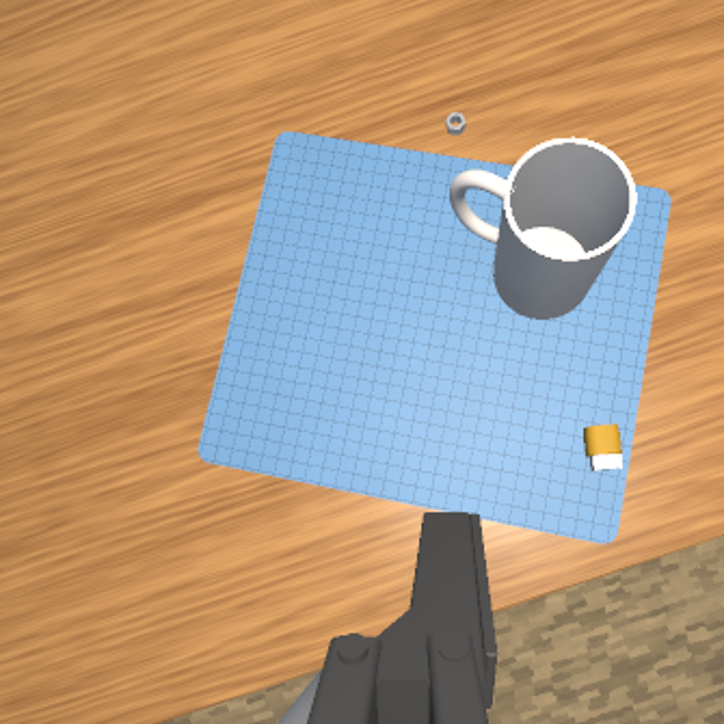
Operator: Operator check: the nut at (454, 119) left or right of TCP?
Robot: Left
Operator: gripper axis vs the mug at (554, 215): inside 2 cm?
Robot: Nope
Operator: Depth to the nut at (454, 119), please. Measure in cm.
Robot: 39.9 cm
